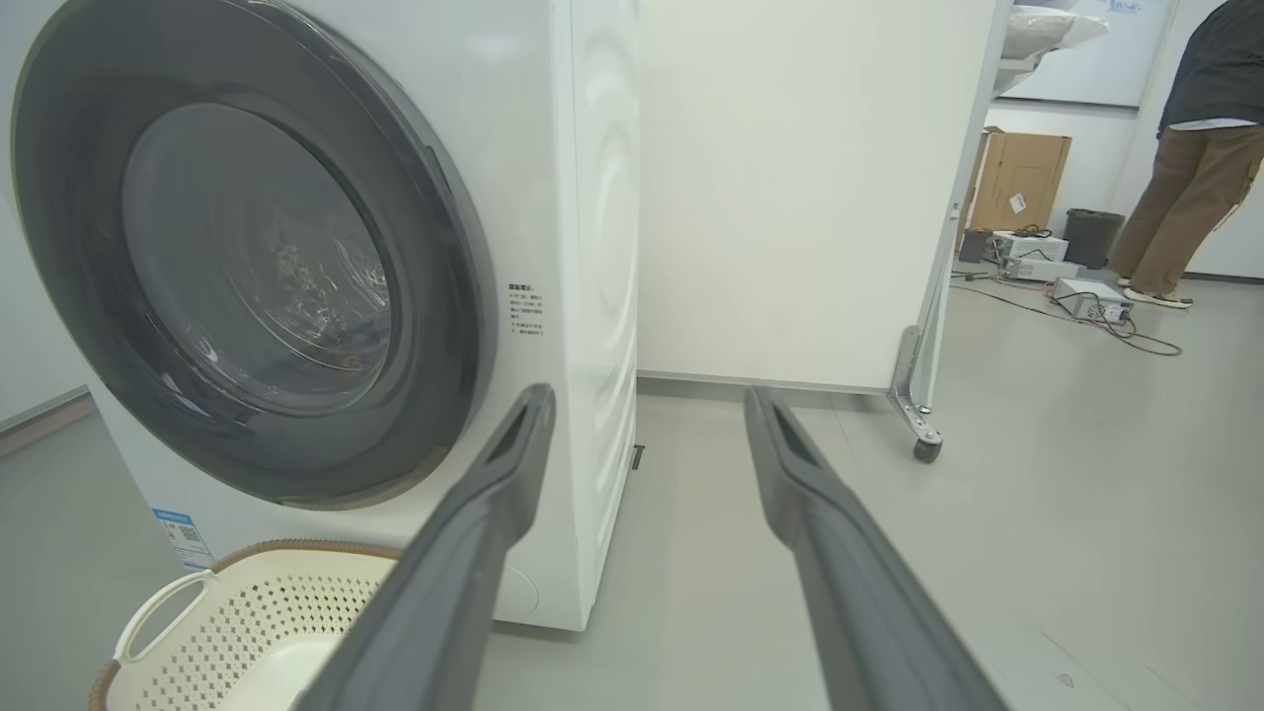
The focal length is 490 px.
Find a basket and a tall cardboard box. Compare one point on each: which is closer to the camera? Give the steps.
Basket: at (234, 658), depth ≈ 53.3 cm
Tall cardboard box: at (1020, 161), depth ≈ 236.5 cm
Compare the depths: 53.3 < 236.5
Closer to the camera: basket
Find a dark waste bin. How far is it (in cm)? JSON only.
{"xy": [1090, 225], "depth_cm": 230.8}
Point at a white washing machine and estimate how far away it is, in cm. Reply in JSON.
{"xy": [357, 164], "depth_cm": 33.7}
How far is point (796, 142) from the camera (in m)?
0.866
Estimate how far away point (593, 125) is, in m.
0.449
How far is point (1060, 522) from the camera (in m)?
0.794
